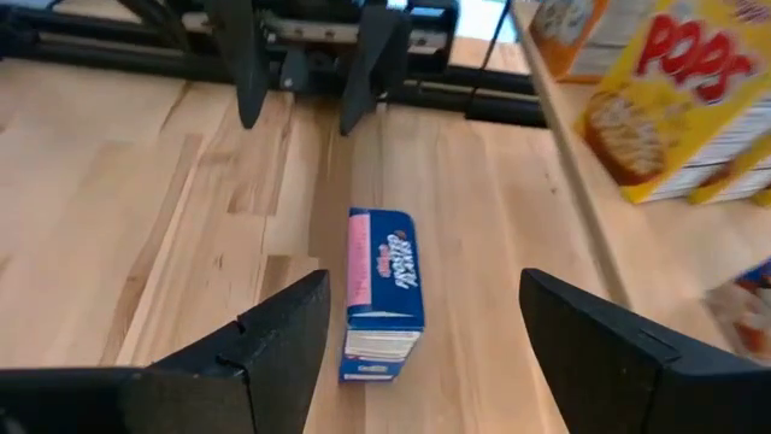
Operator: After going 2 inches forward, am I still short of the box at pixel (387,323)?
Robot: yes
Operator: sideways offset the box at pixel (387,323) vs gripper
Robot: left: 14 millimeters
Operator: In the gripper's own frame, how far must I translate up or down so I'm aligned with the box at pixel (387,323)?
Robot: down: 62 millimeters
